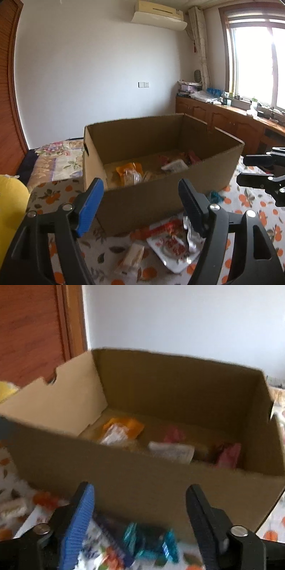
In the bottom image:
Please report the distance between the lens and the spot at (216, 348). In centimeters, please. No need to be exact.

around 179 centimeters

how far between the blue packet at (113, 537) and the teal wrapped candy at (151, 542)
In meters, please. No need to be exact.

around 0.04 meters

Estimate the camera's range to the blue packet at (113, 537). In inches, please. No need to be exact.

around 8 inches

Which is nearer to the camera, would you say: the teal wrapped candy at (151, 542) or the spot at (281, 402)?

the teal wrapped candy at (151, 542)

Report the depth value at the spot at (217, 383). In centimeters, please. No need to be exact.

around 33 centimeters

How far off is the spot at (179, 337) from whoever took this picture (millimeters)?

around 1859 millimeters

